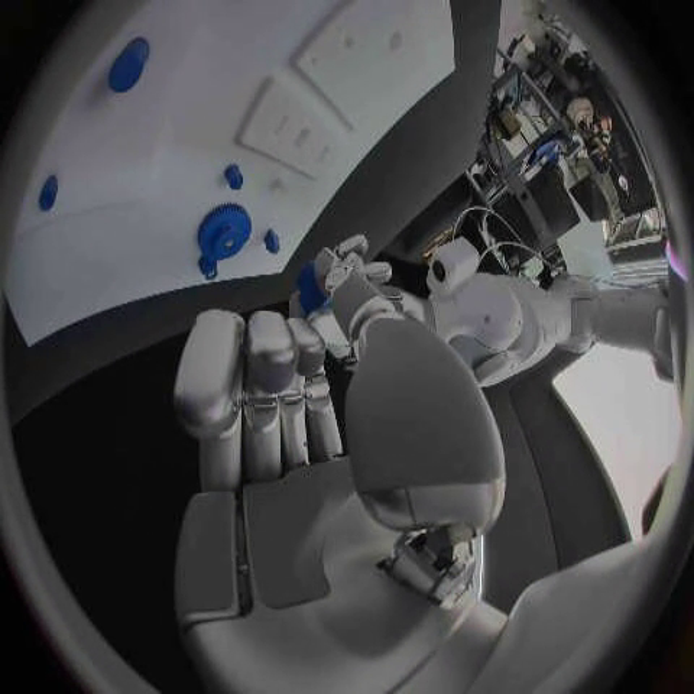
- range to the spot at (372, 166): 24.5 cm.
- which farther the spot at (223, 300) or the spot at (450, 174): The spot at (450, 174).
- deeper of the spot at (171, 282) and the spot at (253, 259): The spot at (253, 259).
- range to the spot at (281, 245): 27.5 cm.
- distance from the spot at (372, 166) to the spot at (340, 133): 10.5 cm.
- camera range to the spot at (340, 133): 16.0 cm.
